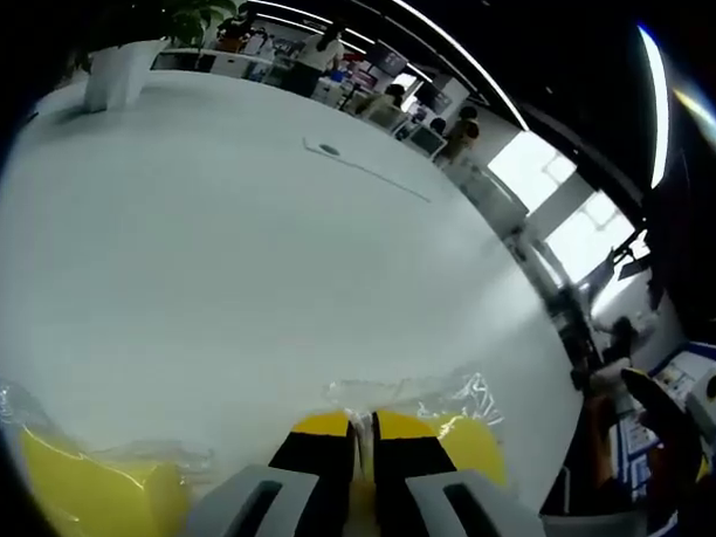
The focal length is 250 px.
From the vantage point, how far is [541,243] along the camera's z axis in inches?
135.19

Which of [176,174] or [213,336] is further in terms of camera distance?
[176,174]

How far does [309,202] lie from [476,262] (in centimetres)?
32.5

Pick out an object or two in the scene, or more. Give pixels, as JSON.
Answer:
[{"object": "plant", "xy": [125, 60]}]

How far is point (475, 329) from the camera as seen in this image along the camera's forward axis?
0.260m

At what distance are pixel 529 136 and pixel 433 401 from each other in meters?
5.905

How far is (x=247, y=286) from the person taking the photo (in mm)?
145

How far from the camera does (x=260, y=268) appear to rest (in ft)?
0.522

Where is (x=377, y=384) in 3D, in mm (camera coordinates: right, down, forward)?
(12, 73, 145)

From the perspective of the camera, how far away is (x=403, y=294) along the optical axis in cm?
22.6

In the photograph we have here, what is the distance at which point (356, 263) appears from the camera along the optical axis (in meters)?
0.219

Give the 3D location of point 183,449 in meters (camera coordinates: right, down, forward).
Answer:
(-0.079, 0.076, 0.065)

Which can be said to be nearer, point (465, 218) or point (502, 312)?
point (502, 312)

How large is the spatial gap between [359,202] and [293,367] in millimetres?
231

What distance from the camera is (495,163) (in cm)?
446.6

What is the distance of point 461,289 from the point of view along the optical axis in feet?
1.006

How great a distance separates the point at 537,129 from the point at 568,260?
2.755 metres
